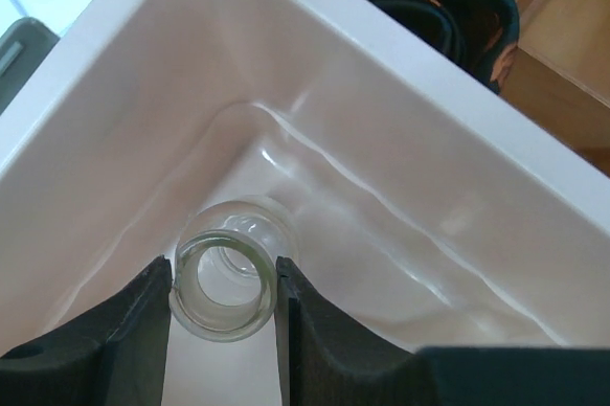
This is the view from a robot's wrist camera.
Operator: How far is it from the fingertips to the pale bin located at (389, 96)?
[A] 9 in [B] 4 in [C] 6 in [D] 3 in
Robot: [D] 3 in
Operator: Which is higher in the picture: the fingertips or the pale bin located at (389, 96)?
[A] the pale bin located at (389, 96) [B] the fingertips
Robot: [A] the pale bin located at (389, 96)
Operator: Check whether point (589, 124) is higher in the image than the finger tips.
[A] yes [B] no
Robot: [A] yes
